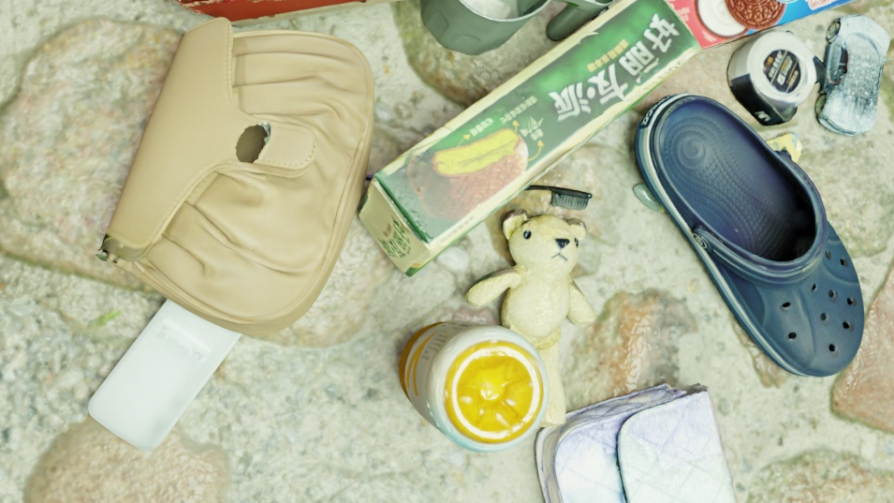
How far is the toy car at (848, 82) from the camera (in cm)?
71.2
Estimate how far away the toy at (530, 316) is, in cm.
61.6
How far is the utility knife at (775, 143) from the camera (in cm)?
68.9
